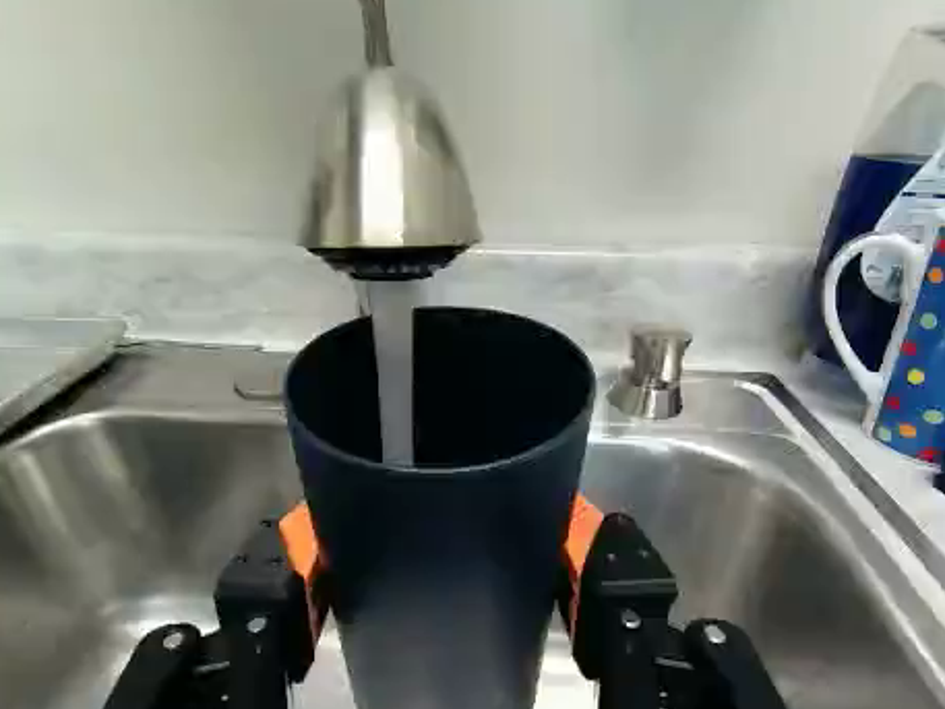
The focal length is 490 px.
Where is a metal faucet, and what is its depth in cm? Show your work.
Location: (648, 389)
Edges: (642, 416), (656, 326)
Apparent size = √((656 - 642)² + (416 - 326)²) = 91 px
Actual size ≈ 6.3 cm
Distance from the camera = focal length · actual size / apparent size = 490 · 6.3 / 91 = 33.9 cm
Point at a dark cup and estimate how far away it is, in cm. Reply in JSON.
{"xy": [445, 544], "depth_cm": 9.4}
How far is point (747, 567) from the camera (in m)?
0.296
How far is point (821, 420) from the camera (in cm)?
34.3
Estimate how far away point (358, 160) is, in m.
0.130
